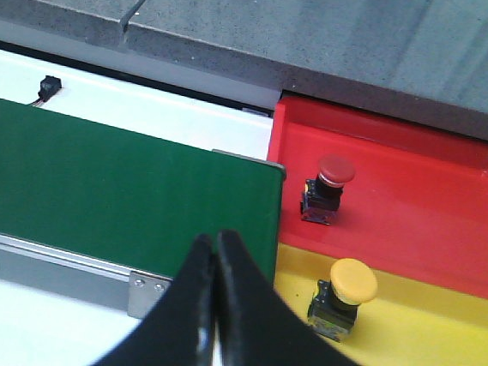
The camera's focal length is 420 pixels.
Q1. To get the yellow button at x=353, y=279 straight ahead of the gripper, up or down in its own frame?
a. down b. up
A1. a. down

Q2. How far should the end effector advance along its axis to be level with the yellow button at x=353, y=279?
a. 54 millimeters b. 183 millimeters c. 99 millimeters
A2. b. 183 millimeters

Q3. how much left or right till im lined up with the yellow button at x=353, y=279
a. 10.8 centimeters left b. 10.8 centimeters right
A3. b. 10.8 centimeters right

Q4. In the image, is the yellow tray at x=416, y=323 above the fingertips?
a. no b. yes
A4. a. no

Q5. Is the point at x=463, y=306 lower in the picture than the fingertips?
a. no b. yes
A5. b. yes

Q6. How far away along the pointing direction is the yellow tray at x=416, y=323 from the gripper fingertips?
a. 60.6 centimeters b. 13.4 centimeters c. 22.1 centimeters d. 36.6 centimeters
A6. c. 22.1 centimeters

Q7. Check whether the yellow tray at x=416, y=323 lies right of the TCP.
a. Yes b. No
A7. a. Yes

